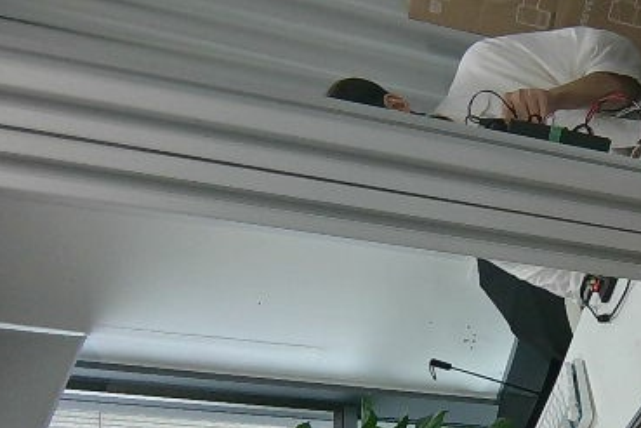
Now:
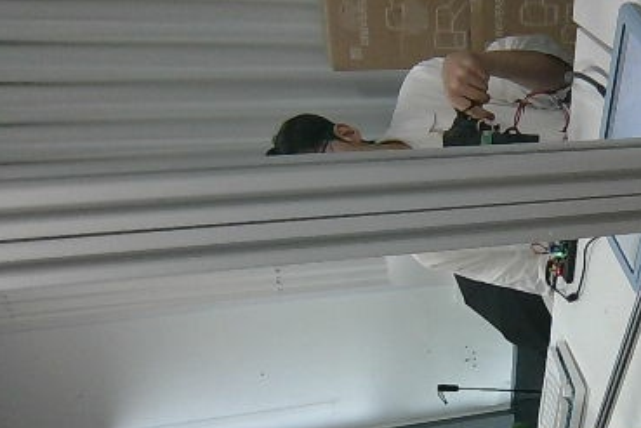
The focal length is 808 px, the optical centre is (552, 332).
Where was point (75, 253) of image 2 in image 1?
[73, 159]
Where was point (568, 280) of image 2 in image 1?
[604, 300]
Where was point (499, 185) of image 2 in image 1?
[600, 202]
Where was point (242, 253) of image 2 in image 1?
[276, 207]
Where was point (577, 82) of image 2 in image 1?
out of view
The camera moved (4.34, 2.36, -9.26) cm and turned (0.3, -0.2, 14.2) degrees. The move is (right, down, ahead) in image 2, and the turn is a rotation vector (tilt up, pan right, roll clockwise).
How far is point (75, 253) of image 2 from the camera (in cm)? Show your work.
Same point in image 1: (73, 159)
Lens distortion: small
With the camera's turn undone = (73, 159) rotated by (-0.3, 0.2, -14.2) degrees = (50, 286)
Disparity in y = 286 − 253 = 33 px
Pixels from centre = 286 − 332 = -46 px
Depth = (focal length × move down − pixels from centre × move ahead) / disparity = (808 × 2.36 − (-46) × (-9.26)) / 33 = (1906.88 − 425.96) / 33 = 1480.92 / 33 = 44.9 cm
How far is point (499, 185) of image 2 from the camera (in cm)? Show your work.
Same point in image 1: (600, 202)
Lens distortion: small
With the camera's turn undone = (600, 202) rotated by (-0.3, 0.2, -14.2) degrees = (570, 198)
Disparity in x = 570 − 499 = 71 px
Pixels from centre = 570 − 552 = 18 px
Depth = (focal length × move right − pixels from centre × move ahead) / disparity = (808 × 4.34 − 18 × (-9.26)) / 71 = (3506.72 − (-166.68)) / 71 = 3673.4 / 71 = 51.7 cm
